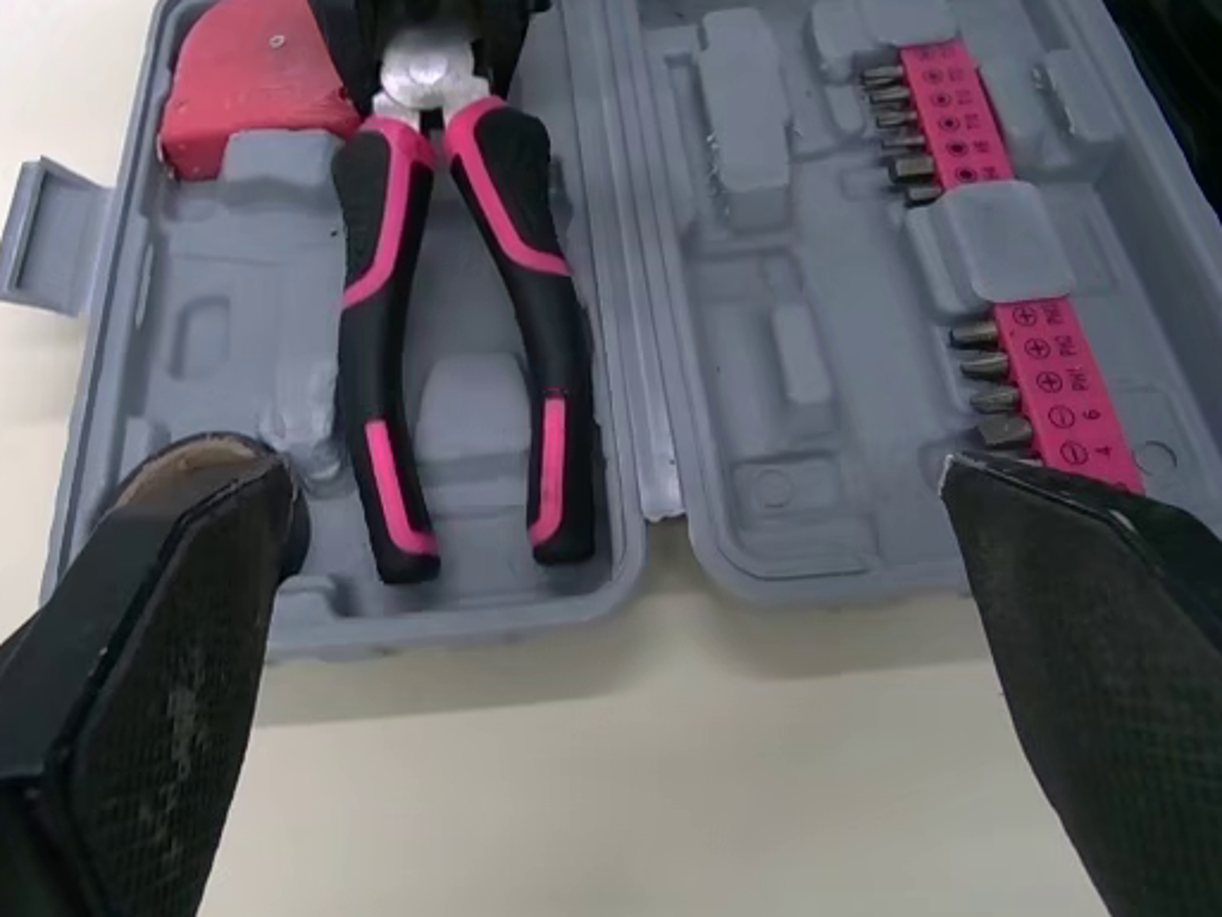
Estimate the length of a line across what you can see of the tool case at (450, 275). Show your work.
Physical size ≈ 25.6 cm
Edges: (20, 302), (1219, 229)
Size in pixels = sqrt((1219 - 20)^2 + (302 - 229)^2) = 1201 px
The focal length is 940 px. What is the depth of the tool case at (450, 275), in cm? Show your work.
Distance = focal length * physical size / size in pixels = 940 * 25.6 / 1201 = 20.0 cm
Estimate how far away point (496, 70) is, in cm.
21.1
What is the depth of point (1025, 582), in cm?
8.6
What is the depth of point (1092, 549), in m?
0.075
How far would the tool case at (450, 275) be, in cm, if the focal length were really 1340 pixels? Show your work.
Distance = focal length * physical size / size in pixels = 1340 * 25.6 / 1201 = 28.6 cm
